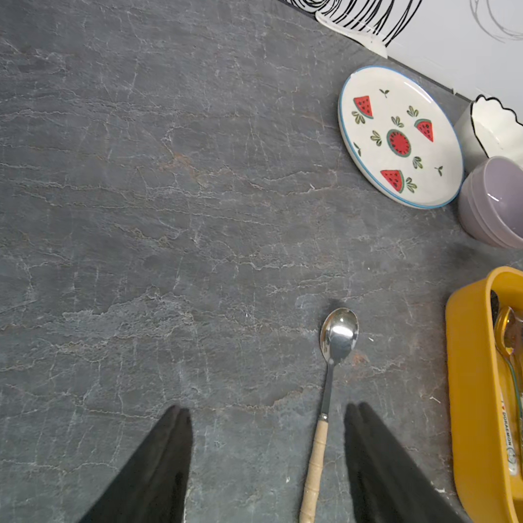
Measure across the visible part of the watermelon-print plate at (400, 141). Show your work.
True span ≈ 20.5 cm
Edge pixels: (351, 74), (448, 203)
Apparent span = √((448 - 351)² + (203 - 74)²) = 161 px
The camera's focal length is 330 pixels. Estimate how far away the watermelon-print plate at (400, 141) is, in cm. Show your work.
Distance from the camera = focal length × true span / apparent span = 330 × 20.5 / 161 = 42.0 cm
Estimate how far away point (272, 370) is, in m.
0.294
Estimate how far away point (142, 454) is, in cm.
7.3
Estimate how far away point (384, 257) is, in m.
0.386
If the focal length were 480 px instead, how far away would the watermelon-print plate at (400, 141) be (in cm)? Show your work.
Distance from the camera = focal length × true span / apparent span = 480 × 20.5 / 161 = 61.1 cm
